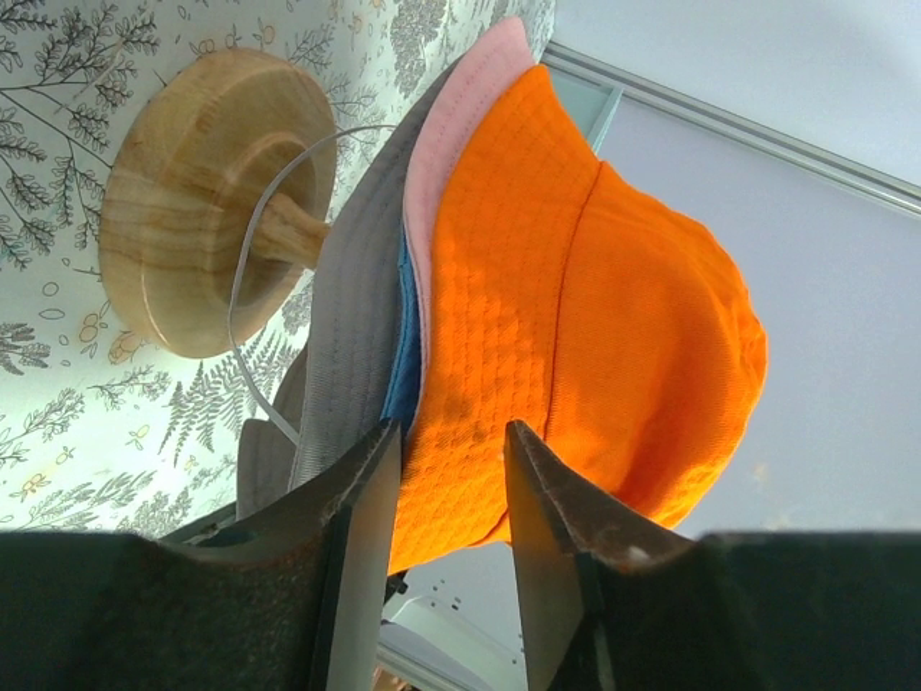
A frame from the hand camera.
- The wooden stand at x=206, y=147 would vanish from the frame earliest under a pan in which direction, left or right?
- right
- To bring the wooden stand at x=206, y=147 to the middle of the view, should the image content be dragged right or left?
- right
